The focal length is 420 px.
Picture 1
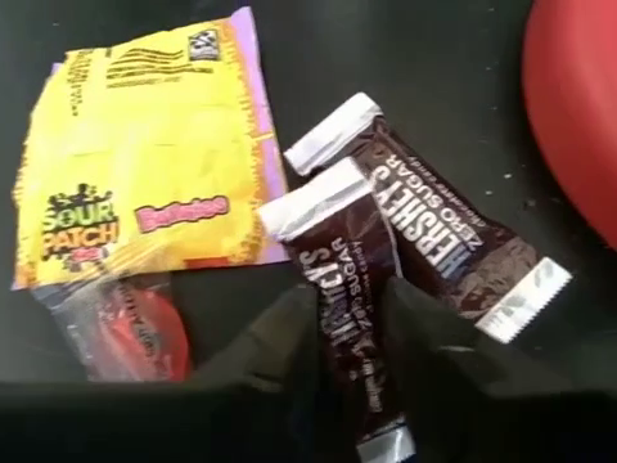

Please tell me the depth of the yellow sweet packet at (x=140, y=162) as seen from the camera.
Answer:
The camera is 116 mm from the yellow sweet packet at (x=140, y=162).
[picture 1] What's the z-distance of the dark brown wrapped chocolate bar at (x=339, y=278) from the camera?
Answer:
Depth: 101 mm.
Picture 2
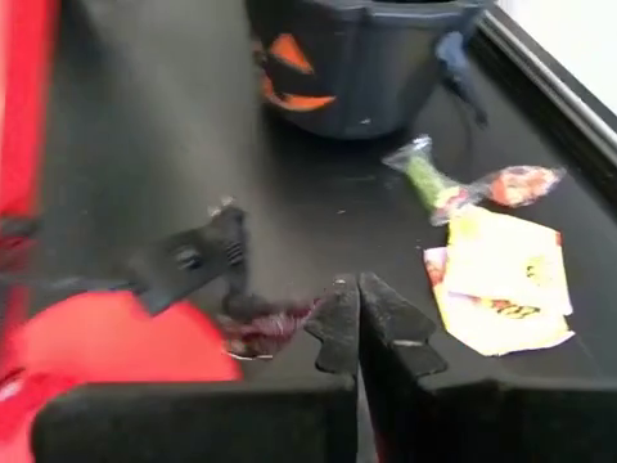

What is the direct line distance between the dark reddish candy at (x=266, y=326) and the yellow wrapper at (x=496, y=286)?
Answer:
I'd say 157 mm.
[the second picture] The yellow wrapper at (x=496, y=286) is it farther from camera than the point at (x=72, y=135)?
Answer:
No.
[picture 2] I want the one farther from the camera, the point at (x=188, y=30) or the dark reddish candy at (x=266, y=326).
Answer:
The point at (x=188, y=30).
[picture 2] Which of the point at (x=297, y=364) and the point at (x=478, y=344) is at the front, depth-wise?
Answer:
The point at (x=297, y=364) is the nearer one.
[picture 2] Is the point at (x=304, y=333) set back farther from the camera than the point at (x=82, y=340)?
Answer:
No.
